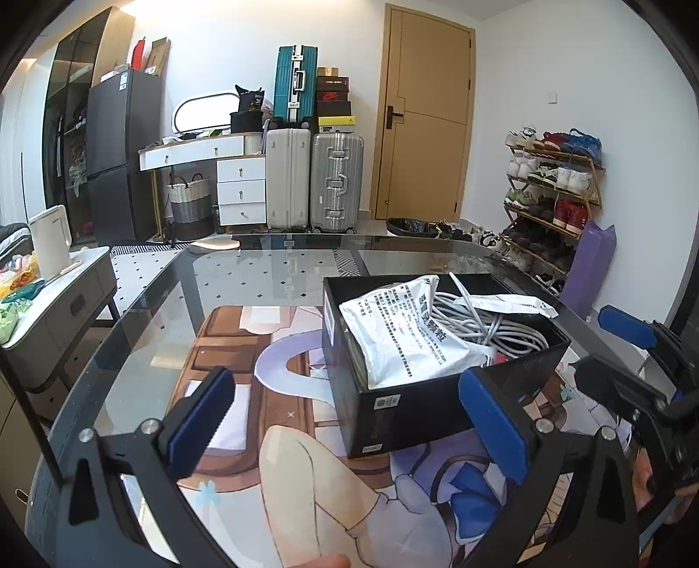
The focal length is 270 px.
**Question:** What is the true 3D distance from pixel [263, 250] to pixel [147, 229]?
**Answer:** 1.99 m.

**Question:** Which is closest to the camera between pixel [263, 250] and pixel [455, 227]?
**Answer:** Pixel [263, 250].

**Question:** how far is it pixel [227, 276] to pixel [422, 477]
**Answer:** 0.35 m.

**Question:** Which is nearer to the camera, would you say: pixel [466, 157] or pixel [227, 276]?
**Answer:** Pixel [227, 276].

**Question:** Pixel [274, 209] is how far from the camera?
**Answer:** 1.77 m.

